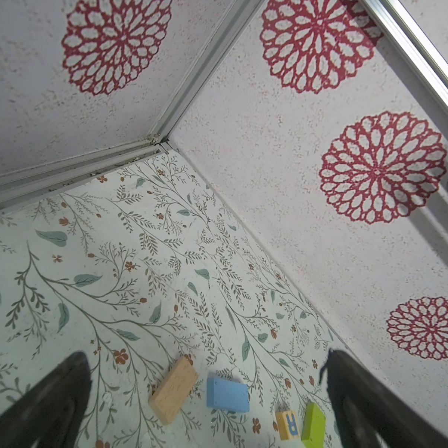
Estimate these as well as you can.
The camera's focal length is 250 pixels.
Pushing the flat tan wood block located at (173, 395) over toward the lime-green wood block located at (313, 426): right or left, camera view?
right
From the camera's view, is it untrue that the flat tan wood block located at (173, 395) is not to the left of the lettered natural-wood cube located at (288, 425)?
yes
If the flat blue wood block located at (227, 394) were packed so it is in the same image column as the lime-green wood block located at (313, 426), would that mean pushing it right?
yes
Which word, left or right, makes 'the lettered natural-wood cube located at (288, 425) is not to the ___ of the gripper' false from the camera's view?
right
